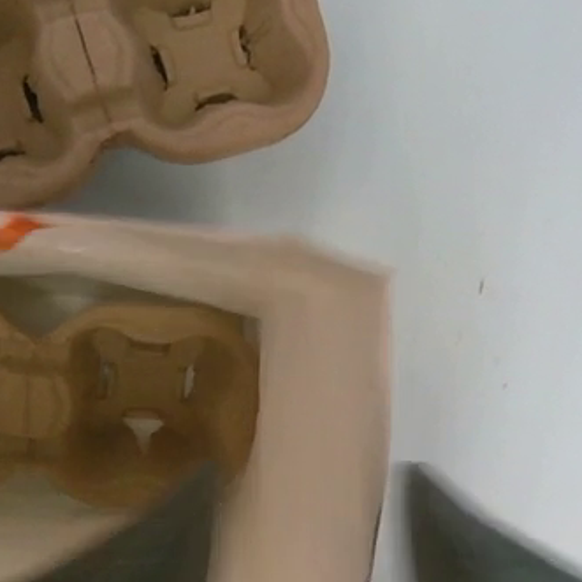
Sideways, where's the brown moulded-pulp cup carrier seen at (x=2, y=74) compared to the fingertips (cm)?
14.8 cm left.

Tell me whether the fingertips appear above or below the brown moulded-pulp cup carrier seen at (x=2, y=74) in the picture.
Below.

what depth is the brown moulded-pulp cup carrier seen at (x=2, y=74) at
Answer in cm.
32.5 cm.

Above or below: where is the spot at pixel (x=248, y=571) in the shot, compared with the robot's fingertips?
Below.

